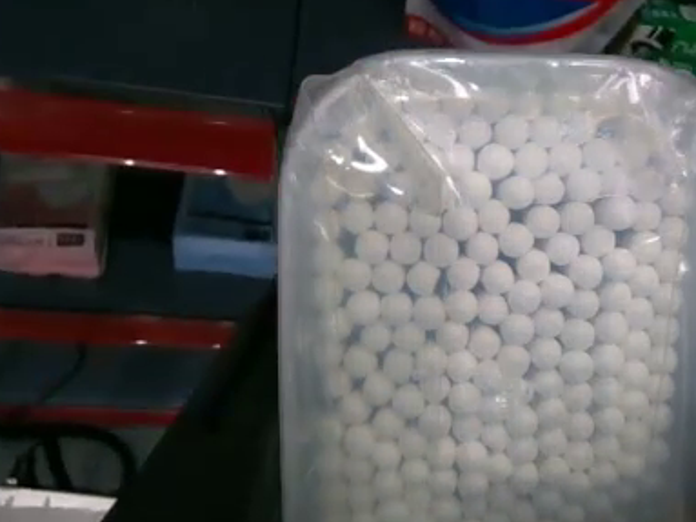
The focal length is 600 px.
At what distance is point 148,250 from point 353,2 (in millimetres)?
466

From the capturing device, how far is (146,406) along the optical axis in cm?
110.3

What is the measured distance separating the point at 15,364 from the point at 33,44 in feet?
2.851

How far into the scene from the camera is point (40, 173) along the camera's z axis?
751mm

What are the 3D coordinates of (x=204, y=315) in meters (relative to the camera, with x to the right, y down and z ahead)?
(-0.168, 0.066, 0.746)

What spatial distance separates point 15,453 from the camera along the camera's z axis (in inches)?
45.07

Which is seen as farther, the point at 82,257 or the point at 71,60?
the point at 82,257

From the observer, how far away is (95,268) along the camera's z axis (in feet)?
2.375

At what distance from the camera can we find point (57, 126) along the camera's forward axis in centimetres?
36.1

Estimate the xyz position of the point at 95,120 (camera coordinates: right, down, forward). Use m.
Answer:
(-0.138, -0.078, 0.358)

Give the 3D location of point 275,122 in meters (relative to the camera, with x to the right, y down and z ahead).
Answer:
(-0.040, -0.080, 0.357)

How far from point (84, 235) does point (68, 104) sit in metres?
0.399

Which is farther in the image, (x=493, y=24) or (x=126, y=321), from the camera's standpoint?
(x=126, y=321)

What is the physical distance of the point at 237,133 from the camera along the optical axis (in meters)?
0.358

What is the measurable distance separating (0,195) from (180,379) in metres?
0.485

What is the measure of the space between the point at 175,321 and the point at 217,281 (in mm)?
67

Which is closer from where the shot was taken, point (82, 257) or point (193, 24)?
point (193, 24)

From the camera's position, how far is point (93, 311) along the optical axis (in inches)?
28.93

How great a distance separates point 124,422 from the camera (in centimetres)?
113.0

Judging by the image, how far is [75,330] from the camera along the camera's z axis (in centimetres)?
74.9

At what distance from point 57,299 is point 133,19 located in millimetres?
453
